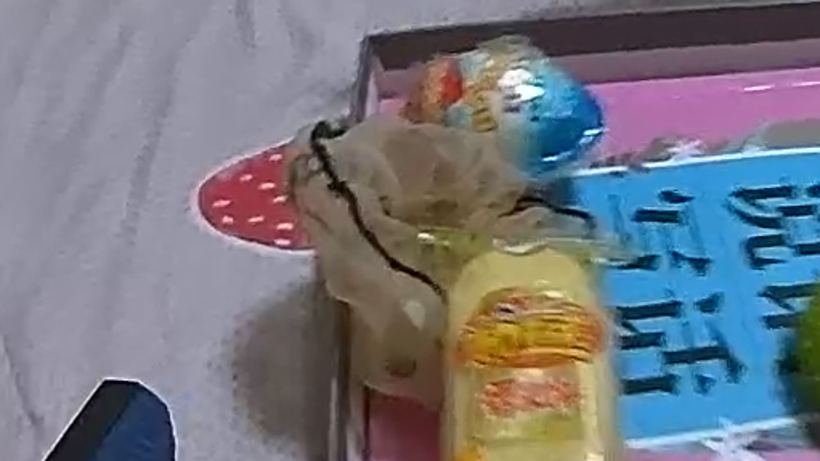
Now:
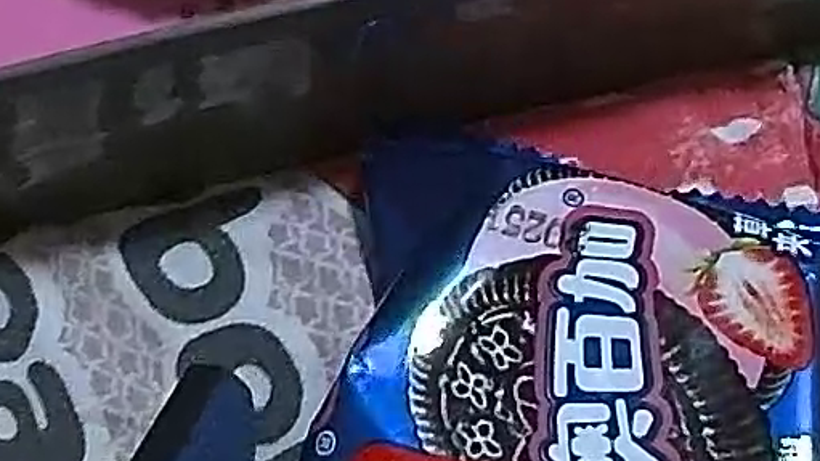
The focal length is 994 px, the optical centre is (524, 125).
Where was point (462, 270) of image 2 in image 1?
out of view
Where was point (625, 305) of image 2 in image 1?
out of view
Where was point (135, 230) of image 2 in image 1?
out of view
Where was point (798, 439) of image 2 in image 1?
out of view
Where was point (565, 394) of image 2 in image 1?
out of view
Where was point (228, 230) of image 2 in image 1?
out of view
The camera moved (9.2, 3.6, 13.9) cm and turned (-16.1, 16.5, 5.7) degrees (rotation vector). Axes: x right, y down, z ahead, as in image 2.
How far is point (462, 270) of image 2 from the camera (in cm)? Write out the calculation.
In image 1: out of view, so can't triangulate
Depth by eye ≈ 11.0 cm
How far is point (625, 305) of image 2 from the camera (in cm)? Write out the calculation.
In image 1: out of view, so can't triangulate
Depth by eye ≈ 10.7 cm
